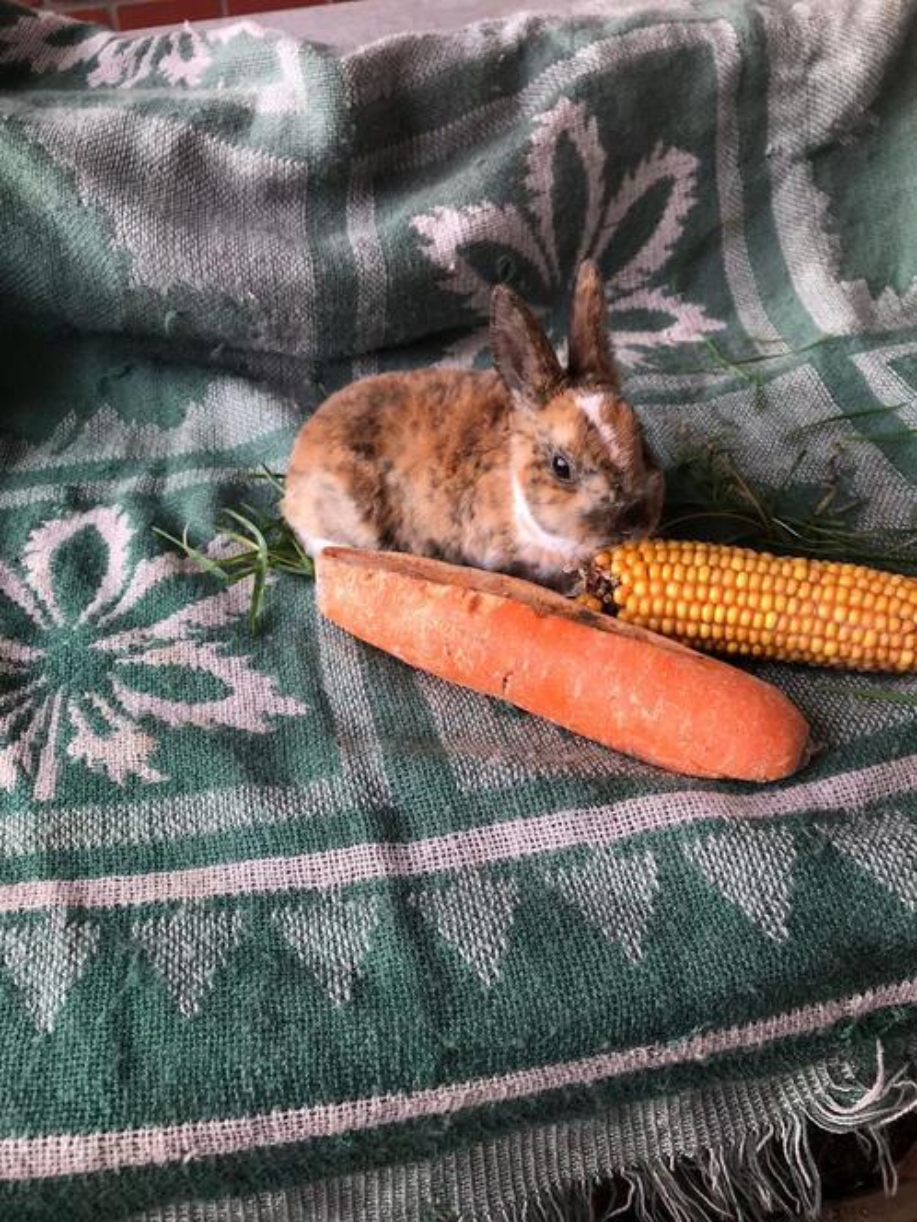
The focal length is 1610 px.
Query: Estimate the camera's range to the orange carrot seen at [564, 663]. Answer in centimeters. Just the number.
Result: 53.9
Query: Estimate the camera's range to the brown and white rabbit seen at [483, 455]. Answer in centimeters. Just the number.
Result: 59.2
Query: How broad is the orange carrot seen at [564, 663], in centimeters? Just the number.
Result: 3.7
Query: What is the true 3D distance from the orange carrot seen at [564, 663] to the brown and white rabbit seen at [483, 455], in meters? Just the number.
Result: 0.095
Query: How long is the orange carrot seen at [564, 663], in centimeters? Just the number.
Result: 17.6
